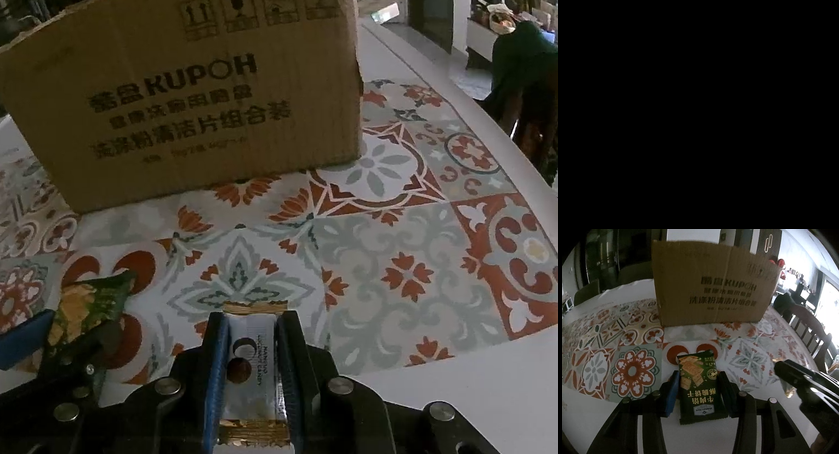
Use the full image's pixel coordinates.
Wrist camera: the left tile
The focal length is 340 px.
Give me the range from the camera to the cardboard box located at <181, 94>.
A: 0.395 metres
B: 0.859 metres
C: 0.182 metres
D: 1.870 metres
C
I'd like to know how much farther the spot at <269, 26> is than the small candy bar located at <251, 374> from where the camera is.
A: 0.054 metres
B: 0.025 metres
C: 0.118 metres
A
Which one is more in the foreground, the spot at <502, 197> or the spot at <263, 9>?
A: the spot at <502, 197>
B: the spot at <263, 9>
B
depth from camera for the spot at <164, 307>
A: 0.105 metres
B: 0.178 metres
B
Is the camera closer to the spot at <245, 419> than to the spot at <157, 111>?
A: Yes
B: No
A
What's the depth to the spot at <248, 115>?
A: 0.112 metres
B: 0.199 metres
B
